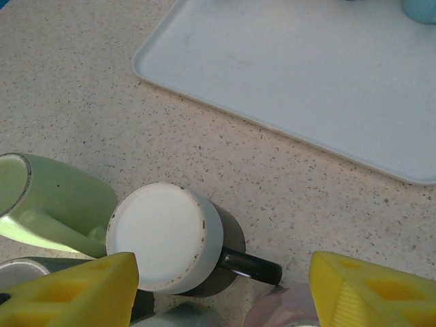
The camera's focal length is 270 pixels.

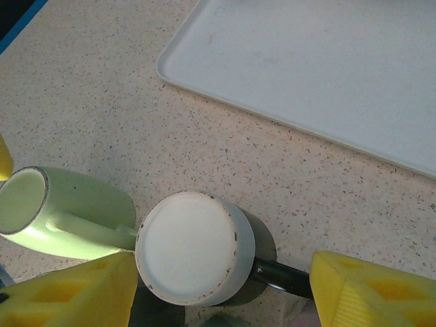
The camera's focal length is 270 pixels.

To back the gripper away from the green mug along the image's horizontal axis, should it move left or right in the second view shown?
right
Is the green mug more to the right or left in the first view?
left
